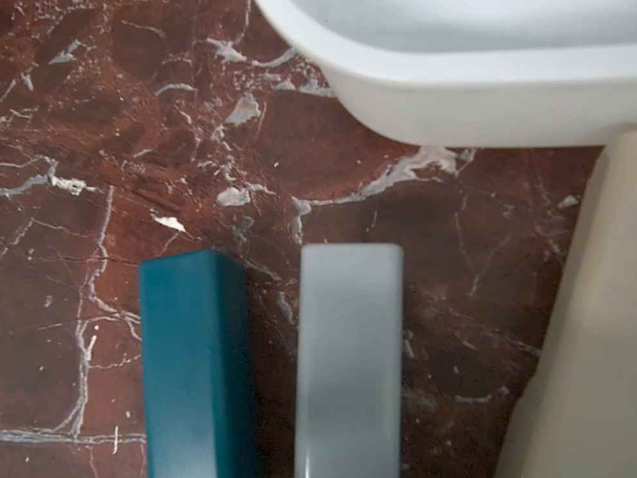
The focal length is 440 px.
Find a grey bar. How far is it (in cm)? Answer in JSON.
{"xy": [348, 412], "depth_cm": 11.0}
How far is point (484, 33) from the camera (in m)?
0.145
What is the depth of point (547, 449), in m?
0.101
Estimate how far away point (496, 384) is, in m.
0.134
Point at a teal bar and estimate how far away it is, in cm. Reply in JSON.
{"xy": [196, 391], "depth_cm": 12.4}
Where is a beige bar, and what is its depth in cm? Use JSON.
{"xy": [634, 358], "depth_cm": 9.6}
